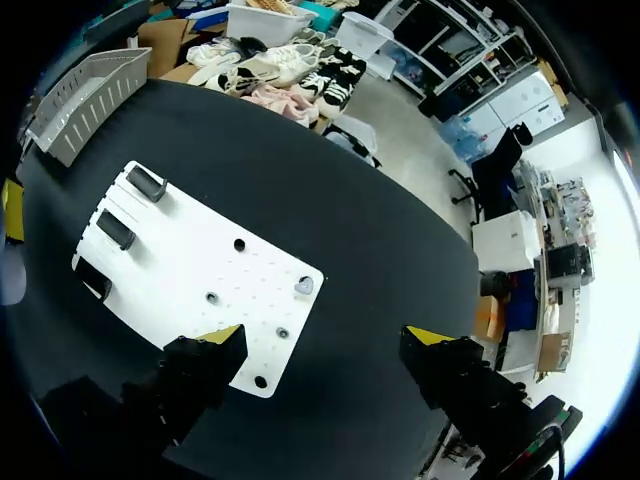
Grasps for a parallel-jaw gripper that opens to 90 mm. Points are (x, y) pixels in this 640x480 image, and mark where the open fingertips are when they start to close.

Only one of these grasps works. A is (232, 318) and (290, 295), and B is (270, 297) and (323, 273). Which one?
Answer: B

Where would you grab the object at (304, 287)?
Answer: [[290, 274], [309, 301]]

